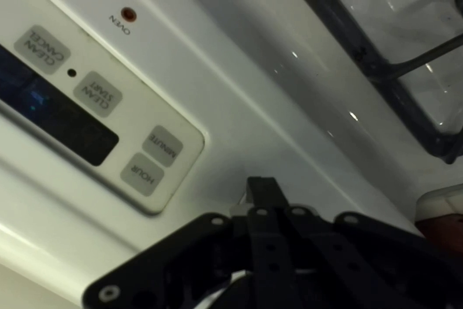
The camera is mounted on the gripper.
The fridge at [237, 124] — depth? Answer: not in this picture
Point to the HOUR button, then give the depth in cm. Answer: [142, 174], 15.9 cm
